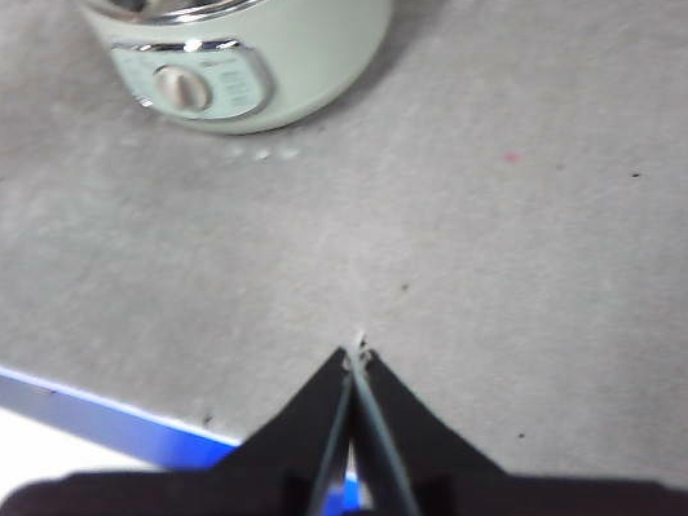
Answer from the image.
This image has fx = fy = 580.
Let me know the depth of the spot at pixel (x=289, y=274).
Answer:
43.5 centimeters, roughly.
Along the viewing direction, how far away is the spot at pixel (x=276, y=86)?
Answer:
Roughly 42.9 centimeters.
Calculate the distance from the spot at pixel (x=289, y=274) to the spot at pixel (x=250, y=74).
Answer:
Estimated: 14.6 centimeters.
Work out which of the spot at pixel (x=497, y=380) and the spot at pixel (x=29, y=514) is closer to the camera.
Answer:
The spot at pixel (x=29, y=514) is the nearer one.
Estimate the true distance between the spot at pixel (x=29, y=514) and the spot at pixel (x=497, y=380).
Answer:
Around 34.6 centimeters.
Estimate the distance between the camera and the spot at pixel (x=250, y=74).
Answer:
About 41.1 centimeters.
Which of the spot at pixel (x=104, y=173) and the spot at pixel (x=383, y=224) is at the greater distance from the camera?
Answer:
The spot at pixel (x=104, y=173) is more distant.
